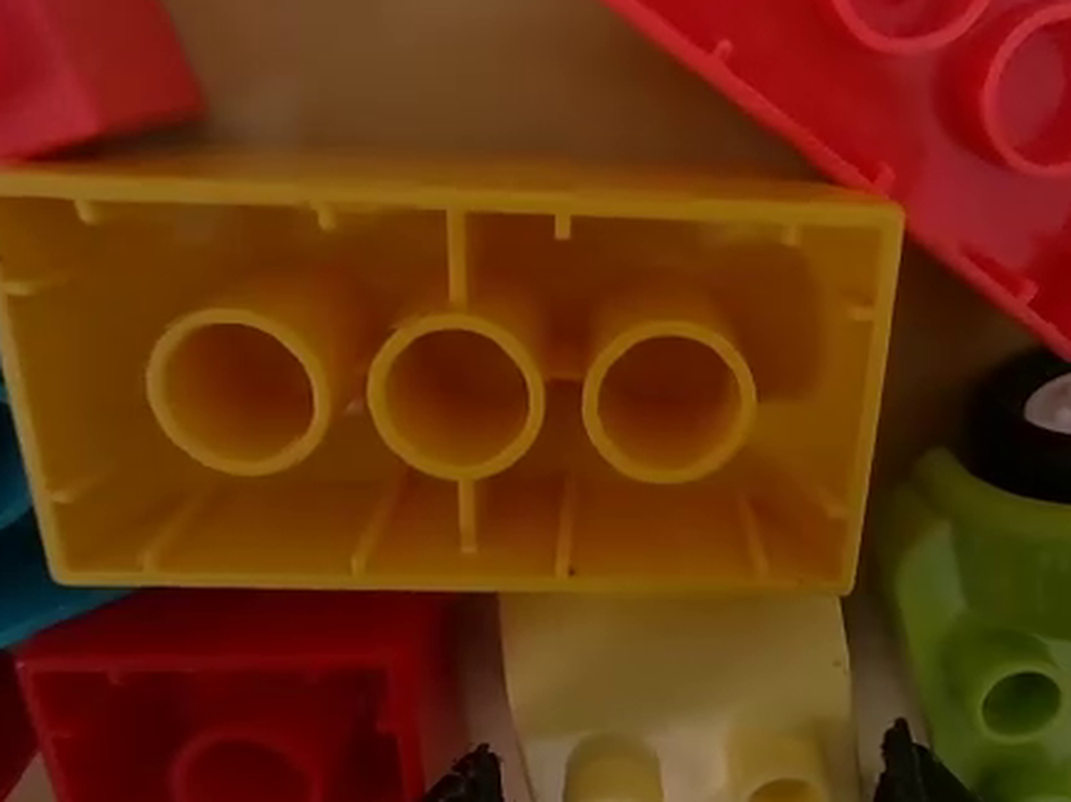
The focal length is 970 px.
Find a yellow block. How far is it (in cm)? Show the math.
Pixel: (581, 309)
Edge pixels: (2, 366), (878, 381)
Size in the image = sqrt((878 - 2)^2 + (381 - 366)^2) = 876 px
True size ≈ 6.5 cm
Distance from the camera = focal length * true size / size in the image = 970 * 6.5 / 876 = 7.2 cm
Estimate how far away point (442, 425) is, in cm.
7.8
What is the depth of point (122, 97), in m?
0.07
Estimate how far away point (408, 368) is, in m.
0.08
